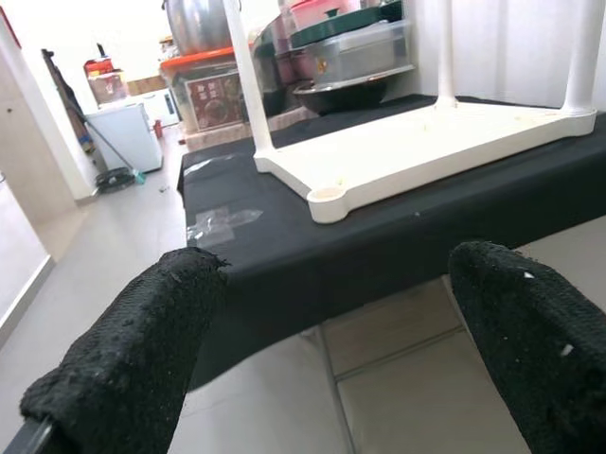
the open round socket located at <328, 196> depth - 563 mm.
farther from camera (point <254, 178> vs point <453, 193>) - Point <254, 178>.
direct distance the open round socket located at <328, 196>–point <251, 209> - 164 mm.
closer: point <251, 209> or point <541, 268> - Point <541, 268>.
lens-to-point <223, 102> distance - 1492 mm.
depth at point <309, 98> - 1290 mm.
